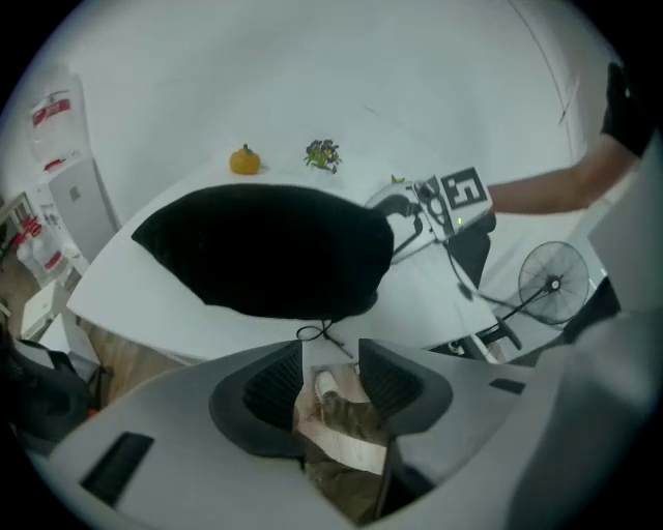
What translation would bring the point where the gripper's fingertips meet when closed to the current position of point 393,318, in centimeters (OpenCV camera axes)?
(9.3, 3.4, 12.4)

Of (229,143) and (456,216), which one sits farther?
(229,143)

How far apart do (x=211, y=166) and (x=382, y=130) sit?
0.611 m

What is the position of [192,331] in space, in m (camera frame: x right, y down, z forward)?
(-0.155, 0.076, 0.133)

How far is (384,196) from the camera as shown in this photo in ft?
0.805

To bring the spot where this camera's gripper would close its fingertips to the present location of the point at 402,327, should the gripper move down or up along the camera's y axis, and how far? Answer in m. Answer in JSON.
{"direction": "down", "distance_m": 0.050}

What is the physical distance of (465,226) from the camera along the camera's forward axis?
170 mm

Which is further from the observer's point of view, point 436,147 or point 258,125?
point 436,147

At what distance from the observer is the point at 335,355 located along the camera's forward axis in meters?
0.176

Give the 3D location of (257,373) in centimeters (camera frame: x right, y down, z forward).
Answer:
(-2.9, 4.4, 5.2)

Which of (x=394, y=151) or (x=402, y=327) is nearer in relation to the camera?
(x=402, y=327)

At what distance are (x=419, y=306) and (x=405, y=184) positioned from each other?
22.4cm

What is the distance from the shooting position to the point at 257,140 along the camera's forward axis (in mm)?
432

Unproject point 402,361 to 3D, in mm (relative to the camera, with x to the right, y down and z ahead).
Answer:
(33, 44, 60)

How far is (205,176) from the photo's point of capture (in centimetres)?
34.6

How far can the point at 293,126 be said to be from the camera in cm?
42.0

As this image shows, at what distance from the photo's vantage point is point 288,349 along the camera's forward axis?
0.078m

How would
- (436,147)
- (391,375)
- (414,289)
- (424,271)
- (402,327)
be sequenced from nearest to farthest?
(391,375) → (402,327) → (414,289) → (424,271) → (436,147)

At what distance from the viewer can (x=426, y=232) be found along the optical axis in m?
0.219

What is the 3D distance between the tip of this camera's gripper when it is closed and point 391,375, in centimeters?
5.1

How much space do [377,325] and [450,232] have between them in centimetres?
17.7

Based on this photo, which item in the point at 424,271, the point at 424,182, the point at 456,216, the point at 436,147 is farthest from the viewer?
the point at 436,147

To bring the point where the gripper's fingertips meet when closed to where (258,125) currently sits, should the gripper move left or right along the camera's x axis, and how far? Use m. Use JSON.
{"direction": "left", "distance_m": 0.250}

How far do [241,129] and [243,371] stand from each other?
26.25 inches

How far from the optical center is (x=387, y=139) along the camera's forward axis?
1.546 feet

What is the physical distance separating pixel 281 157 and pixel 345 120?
262 mm

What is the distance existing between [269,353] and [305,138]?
61.9 cm
